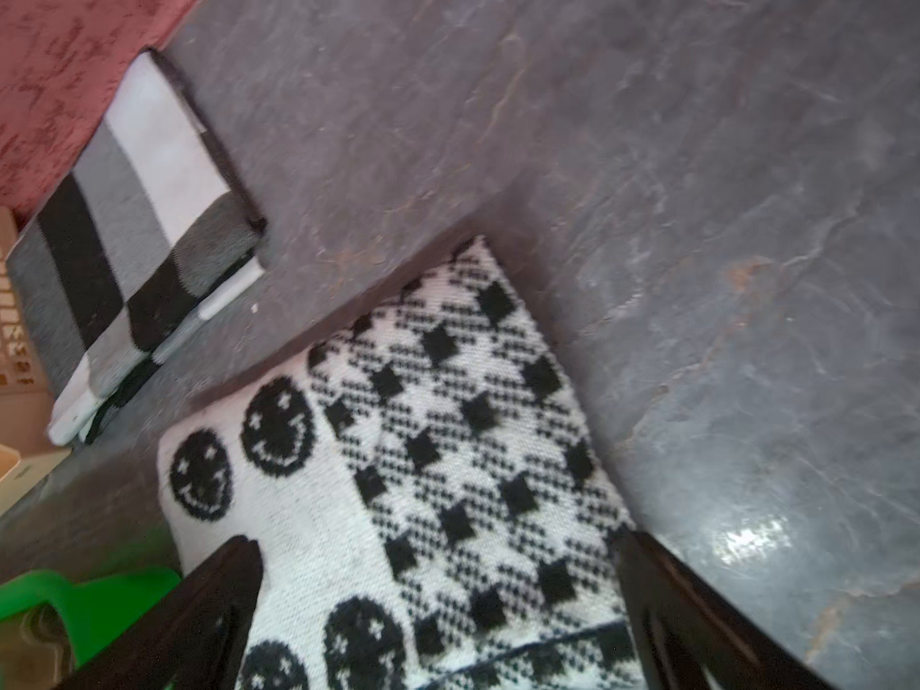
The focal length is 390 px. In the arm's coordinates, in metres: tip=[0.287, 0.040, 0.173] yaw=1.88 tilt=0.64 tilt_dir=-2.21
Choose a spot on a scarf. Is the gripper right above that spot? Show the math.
Scarf: pixel (427, 478)
Spot straight below the gripper: (527, 452)
Error right in the picture ≈ -0.059 m
Error up in the picture ≈ -0.019 m
Picture right, in the arm's axes = (cos(yaw), sin(yaw)) = (cos(1.88), sin(1.88)) = (-0.304, 0.953)
Picture up, in the arm's axes = (-sin(yaw), cos(yaw)) = (-0.953, -0.304)
Move = error right × picture right + error up × picture up = -0.059 × (-0.304, 0.953) + (-0.019) × (-0.953, -0.304) = (0.036, -0.050) m
Goal = tip + move = (0.287, 0.040) + (0.036, -0.050) = (0.323, -0.010) m
Distance to move = √(0.036² + (-0.050)²) = 0.062 m
Lined up (within 0.02 m)? 0.062 ≥ 0.02, so no
